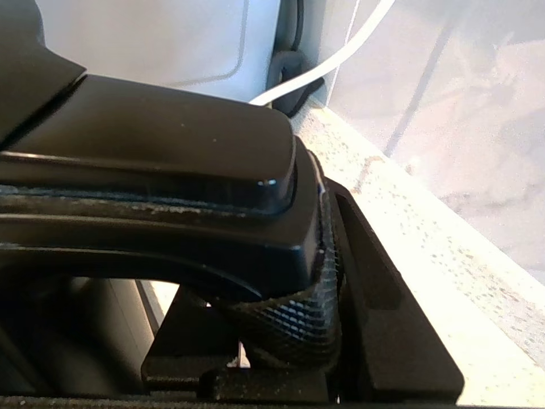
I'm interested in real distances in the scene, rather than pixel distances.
* **straight-line distance the spot at pixel [528, 292] to the spot at pixel [440, 274]:** 2.6 in.
* **less depth (the spot at pixel [440, 274] vs the spot at pixel [65, 46]):** The spot at pixel [65, 46].
* **the spot at pixel [232, 24] depth estimate:** 13.6 in.
